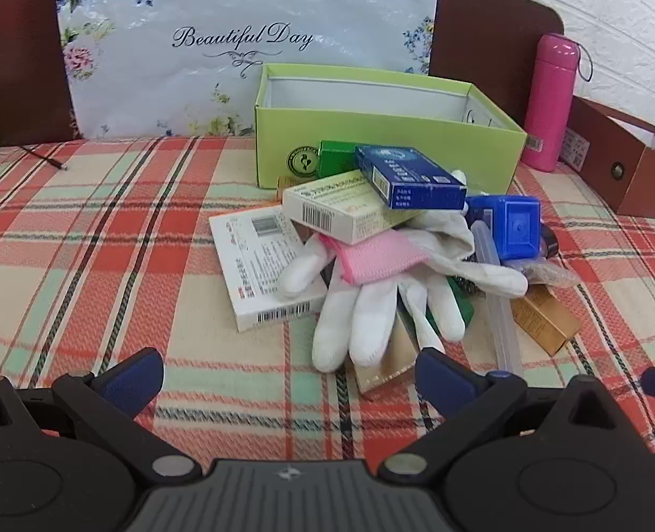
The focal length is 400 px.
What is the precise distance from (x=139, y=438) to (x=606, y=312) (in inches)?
15.76

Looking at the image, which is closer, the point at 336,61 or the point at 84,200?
the point at 84,200

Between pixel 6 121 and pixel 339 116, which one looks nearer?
pixel 339 116

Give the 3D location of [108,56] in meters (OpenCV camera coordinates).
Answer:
(-0.275, -0.270, 0.395)

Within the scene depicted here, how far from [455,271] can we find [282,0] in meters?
0.37

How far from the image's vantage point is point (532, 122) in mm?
480

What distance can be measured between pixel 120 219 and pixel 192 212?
71 millimetres

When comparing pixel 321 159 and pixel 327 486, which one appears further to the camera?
pixel 321 159

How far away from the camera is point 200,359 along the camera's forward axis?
0.24 m

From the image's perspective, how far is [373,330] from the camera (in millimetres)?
215

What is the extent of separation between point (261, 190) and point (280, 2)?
0.771 feet

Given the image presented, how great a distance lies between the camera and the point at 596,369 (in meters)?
0.26

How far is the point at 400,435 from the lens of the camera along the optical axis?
21.5 centimetres

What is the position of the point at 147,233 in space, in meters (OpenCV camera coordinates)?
(-0.158, -0.028, 0.323)

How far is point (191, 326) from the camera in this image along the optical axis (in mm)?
259

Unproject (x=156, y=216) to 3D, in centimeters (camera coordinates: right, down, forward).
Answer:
(-15.8, -4.6, 33.9)

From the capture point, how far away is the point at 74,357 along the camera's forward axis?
222 millimetres

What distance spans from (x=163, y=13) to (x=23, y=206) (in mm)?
282

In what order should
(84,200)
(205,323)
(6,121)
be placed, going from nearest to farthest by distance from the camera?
(205,323), (84,200), (6,121)

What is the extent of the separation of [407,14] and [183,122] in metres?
0.33

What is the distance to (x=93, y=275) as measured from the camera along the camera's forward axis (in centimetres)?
27.9

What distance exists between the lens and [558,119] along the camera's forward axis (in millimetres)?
455

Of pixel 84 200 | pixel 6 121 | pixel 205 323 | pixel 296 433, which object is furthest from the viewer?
pixel 6 121
